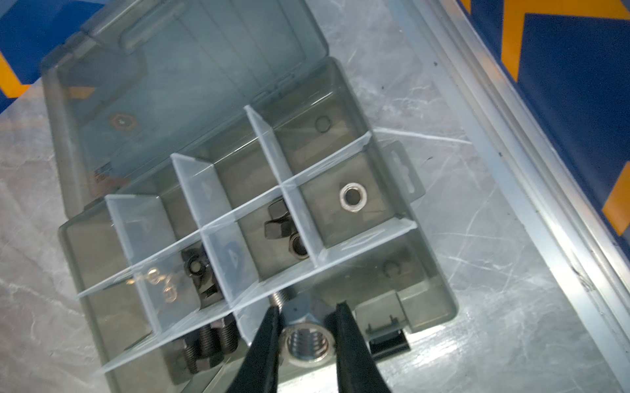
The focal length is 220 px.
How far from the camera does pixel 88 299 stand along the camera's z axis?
0.21 m

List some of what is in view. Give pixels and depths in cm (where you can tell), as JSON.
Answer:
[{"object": "silver hex nut", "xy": [308, 344], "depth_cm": 9.2}, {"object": "grey organizer box", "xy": [439, 289]}, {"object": "silver screw", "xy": [281, 298]}]

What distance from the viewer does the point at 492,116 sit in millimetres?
204

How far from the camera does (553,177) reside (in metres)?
0.22

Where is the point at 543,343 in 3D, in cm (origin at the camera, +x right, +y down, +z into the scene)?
(19.5, 11.7, 18.3)

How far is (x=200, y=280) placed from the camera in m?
0.23

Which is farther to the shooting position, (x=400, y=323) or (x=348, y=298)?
(x=348, y=298)

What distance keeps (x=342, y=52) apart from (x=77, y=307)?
1.360 feet

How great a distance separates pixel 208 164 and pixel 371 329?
0.20 metres

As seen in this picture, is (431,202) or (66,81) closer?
(431,202)

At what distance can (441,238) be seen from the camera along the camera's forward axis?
0.20 metres

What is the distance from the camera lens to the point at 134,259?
191 mm

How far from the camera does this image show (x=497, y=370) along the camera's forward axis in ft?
0.62

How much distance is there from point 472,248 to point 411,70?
158mm

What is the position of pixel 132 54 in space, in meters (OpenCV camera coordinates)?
(-0.206, -0.150, 0.257)

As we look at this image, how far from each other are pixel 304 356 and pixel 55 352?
0.39 metres

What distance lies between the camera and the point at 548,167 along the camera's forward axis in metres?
0.22
